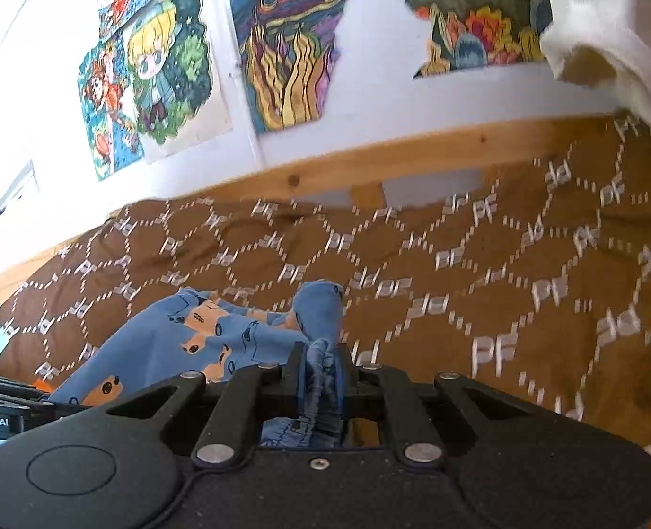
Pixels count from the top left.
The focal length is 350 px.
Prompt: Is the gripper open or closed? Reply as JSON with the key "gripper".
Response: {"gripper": "closed"}

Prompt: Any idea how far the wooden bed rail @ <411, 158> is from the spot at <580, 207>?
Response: 24.4cm.

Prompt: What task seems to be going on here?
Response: Handling a blue cloth item

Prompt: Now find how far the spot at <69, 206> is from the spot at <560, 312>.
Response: 127.3cm.

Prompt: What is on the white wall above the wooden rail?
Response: Colorful pictures

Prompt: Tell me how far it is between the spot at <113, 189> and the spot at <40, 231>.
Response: 66.6cm.

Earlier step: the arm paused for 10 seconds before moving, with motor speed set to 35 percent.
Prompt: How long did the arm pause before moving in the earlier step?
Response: 10 seconds

